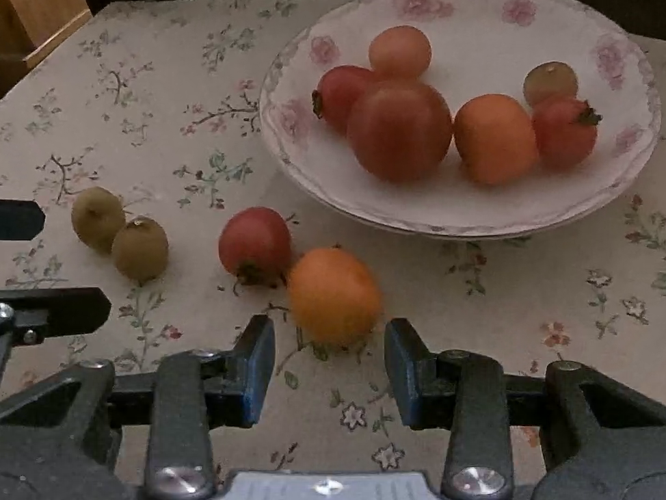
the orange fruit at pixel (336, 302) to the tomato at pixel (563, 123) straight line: 4 in
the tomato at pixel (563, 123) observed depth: 7 in
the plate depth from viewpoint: 10 in
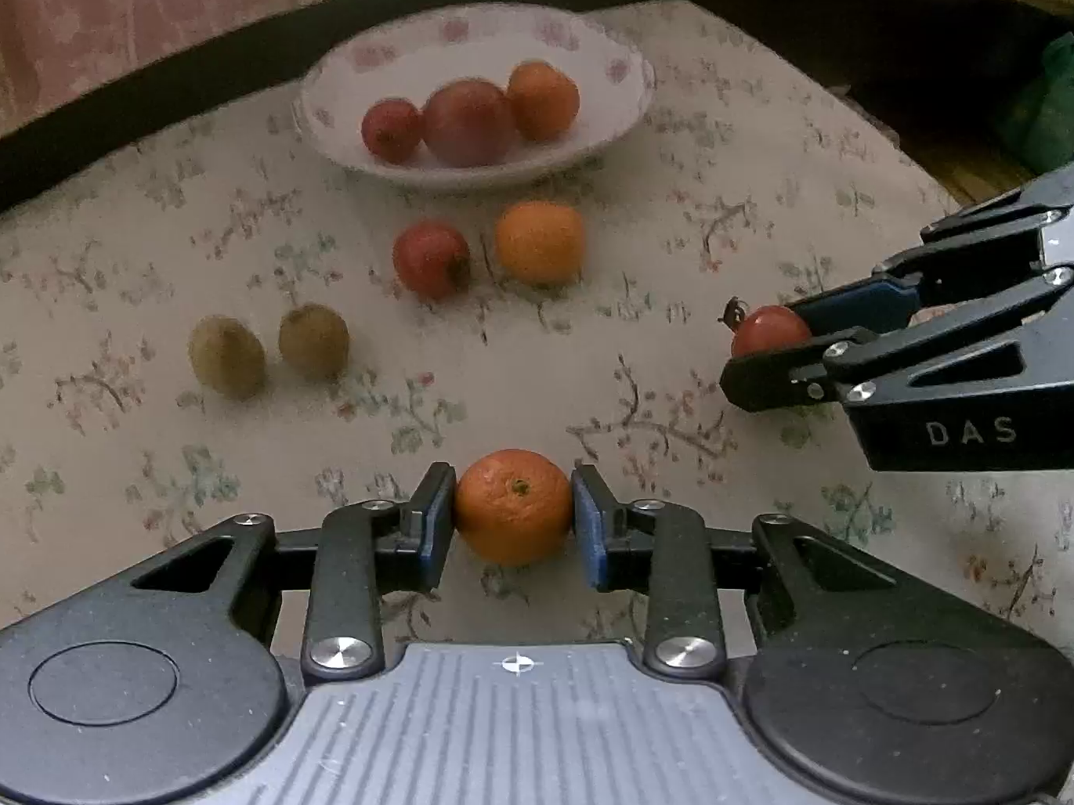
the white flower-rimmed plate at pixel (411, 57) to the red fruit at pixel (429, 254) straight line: 7 in
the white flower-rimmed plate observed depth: 13 in
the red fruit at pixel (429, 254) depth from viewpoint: 8 in
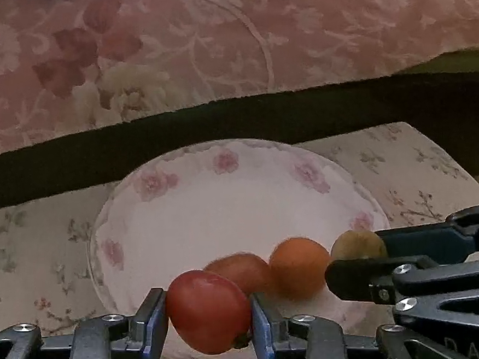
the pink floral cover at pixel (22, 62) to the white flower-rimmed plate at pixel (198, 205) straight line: 6 in
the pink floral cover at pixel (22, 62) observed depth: 10 in
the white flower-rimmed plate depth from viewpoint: 11 in
